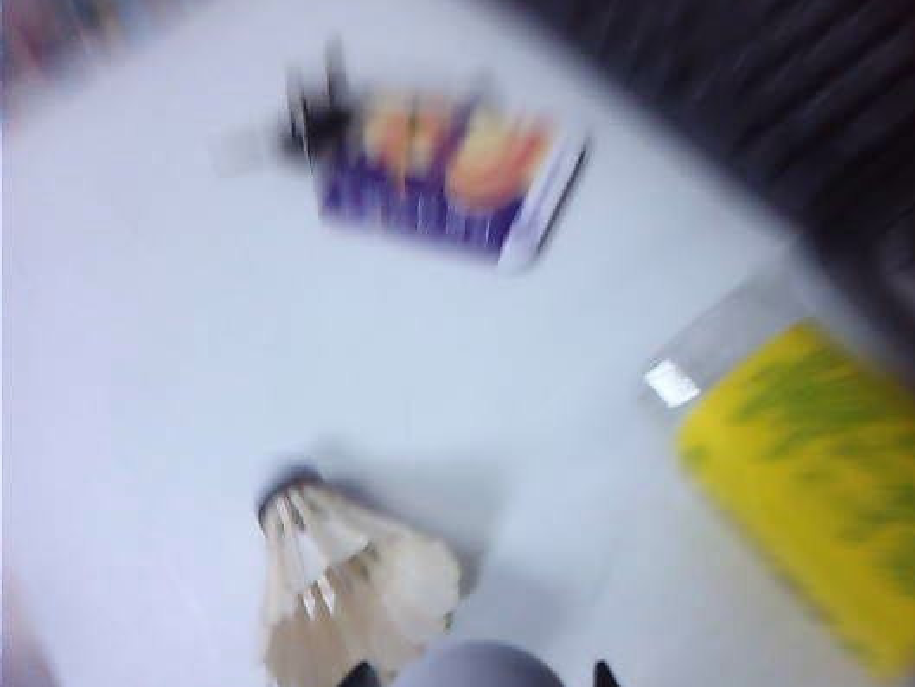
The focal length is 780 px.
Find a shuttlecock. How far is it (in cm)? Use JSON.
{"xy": [358, 587], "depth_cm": 26.2}
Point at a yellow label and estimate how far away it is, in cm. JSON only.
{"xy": [870, 502], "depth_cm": 19.6}
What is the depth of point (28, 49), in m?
0.56
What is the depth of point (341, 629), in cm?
25.5
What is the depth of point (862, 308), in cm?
27.4
